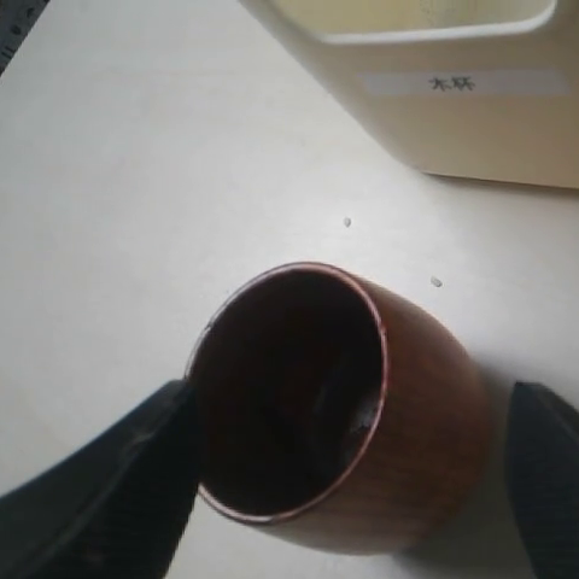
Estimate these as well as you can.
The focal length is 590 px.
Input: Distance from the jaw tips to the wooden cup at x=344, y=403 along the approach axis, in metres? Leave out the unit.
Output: 0.078
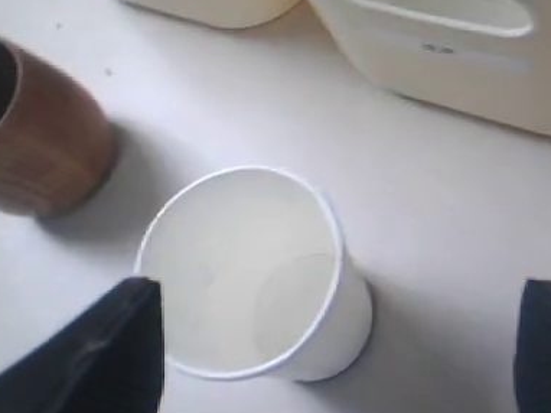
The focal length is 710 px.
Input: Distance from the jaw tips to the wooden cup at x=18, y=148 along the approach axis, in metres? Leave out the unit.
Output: 0.186
